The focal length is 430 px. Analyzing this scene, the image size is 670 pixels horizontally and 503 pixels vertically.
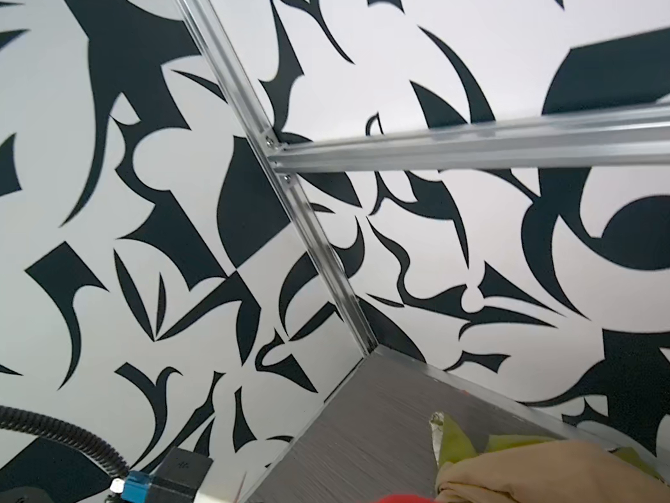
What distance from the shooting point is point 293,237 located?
2.611ft

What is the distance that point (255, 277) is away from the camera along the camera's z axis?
760mm

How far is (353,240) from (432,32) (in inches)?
14.85

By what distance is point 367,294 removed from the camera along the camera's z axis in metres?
0.822

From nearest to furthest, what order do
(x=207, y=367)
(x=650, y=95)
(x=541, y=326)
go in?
(x=650, y=95) → (x=541, y=326) → (x=207, y=367)

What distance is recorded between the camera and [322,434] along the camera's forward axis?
2.463ft

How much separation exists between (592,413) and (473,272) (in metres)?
0.240

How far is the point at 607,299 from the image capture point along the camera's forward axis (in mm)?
432

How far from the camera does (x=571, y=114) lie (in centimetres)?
34.7

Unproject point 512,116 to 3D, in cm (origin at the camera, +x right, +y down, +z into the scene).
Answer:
(16.5, -11.5, 39.6)

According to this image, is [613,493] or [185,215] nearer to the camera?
[613,493]

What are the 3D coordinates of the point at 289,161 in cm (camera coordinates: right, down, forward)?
(-6.8, -12.5, 67.8)

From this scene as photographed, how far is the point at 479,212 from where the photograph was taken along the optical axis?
0.496 m

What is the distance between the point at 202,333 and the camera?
0.714 meters

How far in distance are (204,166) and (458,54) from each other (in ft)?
1.400

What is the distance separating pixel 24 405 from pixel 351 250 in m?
0.510

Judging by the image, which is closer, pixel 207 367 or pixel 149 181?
pixel 149 181

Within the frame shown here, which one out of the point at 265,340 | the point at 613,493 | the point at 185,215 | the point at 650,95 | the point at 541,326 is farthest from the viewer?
the point at 265,340

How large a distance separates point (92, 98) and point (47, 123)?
6.1cm

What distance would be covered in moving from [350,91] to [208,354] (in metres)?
0.453

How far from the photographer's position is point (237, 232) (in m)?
0.731

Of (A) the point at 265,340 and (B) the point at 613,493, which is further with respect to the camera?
(A) the point at 265,340

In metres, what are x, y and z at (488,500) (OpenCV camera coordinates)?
(0.174, 0.264, 0.451)
